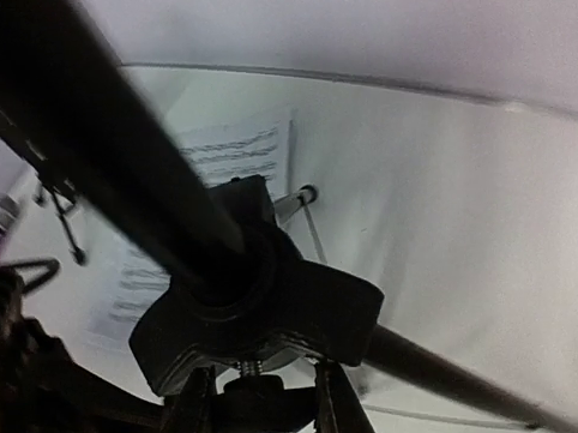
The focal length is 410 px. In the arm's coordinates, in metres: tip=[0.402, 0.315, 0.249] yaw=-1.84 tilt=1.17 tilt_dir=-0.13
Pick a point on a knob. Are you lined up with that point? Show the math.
Knob: at (251, 416)
Spot straight below the gripper: (362, 430)
Gap right in the picture: about 0.004 m
Gap up in the picture: about -0.009 m, after correcting for the viewing angle (in raw pixels, the point is above the landing spot)
Picture right, in the arm's axes = (cos(yaw), sin(yaw)) = (cos(-1.84), sin(-1.84)) = (-0.266, -0.964)
Picture up, in the arm's axes = (-sin(yaw), cos(yaw)) = (0.964, -0.266)
Move = gap right * picture right + gap up * picture up = 0.004 * (-0.266, -0.964) + (-0.009) * (0.964, -0.266) = (-0.010, -0.001) m
Target = tip + move = (0.402, 0.315) + (-0.010, -0.001) = (0.392, 0.314) m
Length of the move = sqrt((-0.010)^2 + (-0.001)^2) = 0.010 m
Lined up (within 0.02 m)? 0.010 < 0.02, so yes
